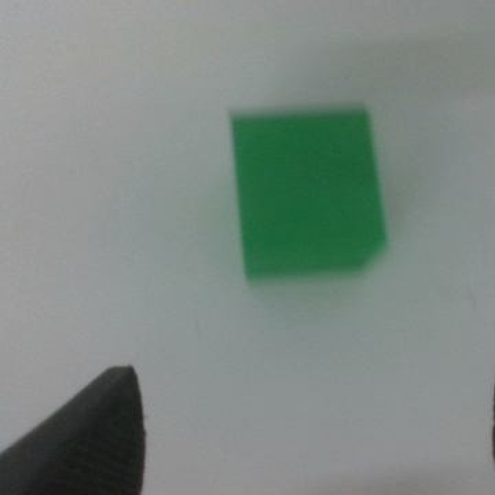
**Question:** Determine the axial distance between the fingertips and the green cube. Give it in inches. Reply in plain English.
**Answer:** Around 4.2 inches to go.

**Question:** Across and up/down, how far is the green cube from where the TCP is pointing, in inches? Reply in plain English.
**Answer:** The offset is 0.1 inches left and 0.3 inches up.

